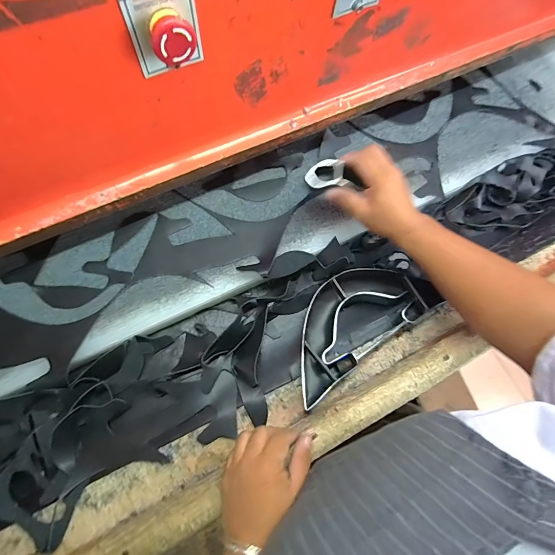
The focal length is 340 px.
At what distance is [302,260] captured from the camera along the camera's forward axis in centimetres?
48.8

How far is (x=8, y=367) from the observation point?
1.367ft

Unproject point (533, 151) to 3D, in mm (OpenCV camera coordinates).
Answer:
(430, -211, 572)

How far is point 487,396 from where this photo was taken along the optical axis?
52.44 inches

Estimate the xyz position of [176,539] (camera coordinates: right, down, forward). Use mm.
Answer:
(-105, 271, 353)

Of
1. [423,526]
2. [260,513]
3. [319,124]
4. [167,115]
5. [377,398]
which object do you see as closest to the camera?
[423,526]

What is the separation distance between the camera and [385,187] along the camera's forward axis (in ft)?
1.368

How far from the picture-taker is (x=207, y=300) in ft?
1.525

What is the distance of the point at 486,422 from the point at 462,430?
19 millimetres

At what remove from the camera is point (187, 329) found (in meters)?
0.478

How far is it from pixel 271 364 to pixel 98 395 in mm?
225

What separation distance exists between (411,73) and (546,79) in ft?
1.089

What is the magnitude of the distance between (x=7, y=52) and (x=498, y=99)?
2.338 ft

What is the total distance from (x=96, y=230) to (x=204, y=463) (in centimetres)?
33.8

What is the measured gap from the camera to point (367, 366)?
469mm

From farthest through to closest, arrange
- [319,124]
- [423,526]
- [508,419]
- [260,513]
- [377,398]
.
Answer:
[319,124] > [377,398] > [260,513] > [508,419] > [423,526]

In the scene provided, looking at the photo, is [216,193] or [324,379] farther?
[216,193]

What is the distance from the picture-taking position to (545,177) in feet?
1.861

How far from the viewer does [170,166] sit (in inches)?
17.14

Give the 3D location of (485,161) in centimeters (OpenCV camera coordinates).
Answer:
(34.8, -19.4, 57.0)

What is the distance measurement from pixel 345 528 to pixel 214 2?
421 millimetres

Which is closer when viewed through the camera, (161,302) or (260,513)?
(260,513)

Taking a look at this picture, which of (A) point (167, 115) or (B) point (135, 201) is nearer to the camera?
(A) point (167, 115)
